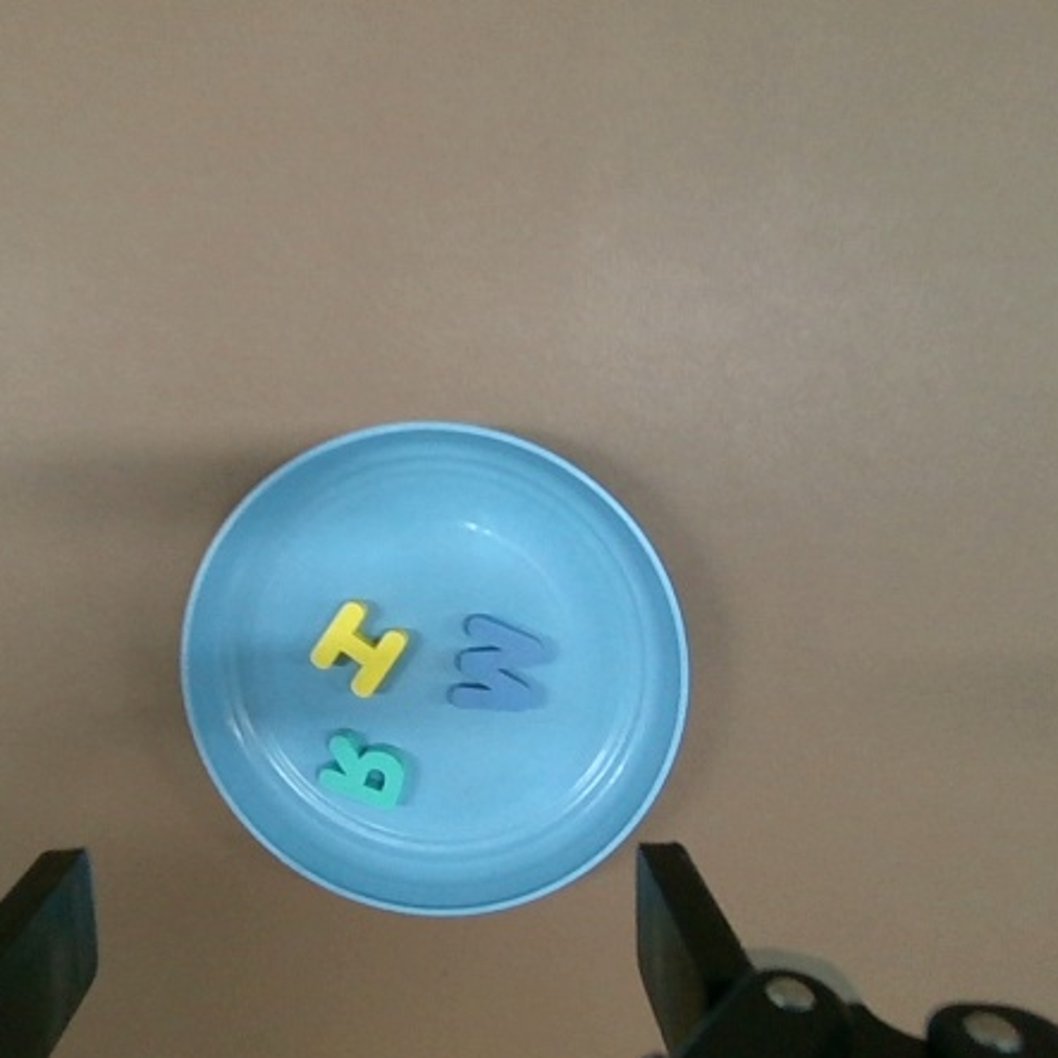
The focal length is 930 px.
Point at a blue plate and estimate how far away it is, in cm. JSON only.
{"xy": [509, 746], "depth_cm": 37.6}
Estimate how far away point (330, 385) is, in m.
0.373
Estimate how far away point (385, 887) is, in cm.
37.6
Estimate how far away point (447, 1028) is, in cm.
40.2
